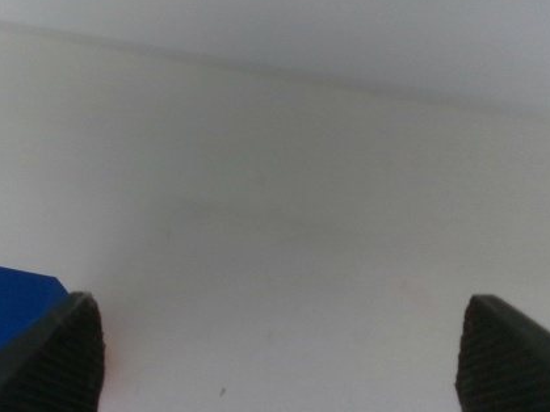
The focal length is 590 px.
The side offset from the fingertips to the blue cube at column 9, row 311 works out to 155 mm to the left.
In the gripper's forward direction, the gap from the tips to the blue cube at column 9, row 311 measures 216 mm.
